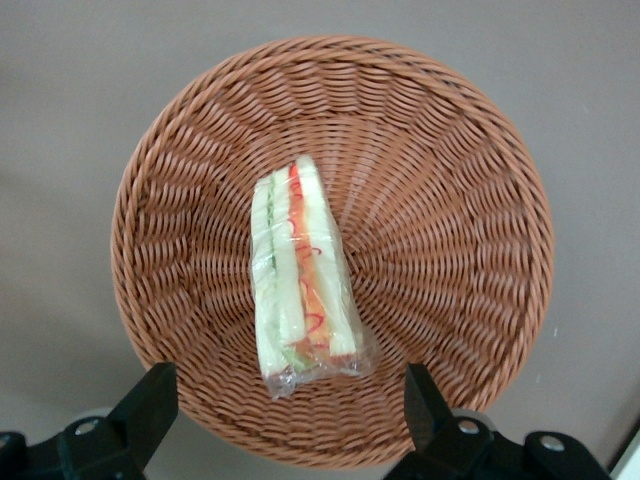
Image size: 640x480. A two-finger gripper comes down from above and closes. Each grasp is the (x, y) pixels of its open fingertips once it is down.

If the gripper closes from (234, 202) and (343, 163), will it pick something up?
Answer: No

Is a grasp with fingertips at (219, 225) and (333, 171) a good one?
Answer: No

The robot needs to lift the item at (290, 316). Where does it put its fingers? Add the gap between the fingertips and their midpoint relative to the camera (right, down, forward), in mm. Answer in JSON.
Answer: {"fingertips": [[242, 351], [383, 297]], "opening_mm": 84, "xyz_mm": [-6, 44, 212]}

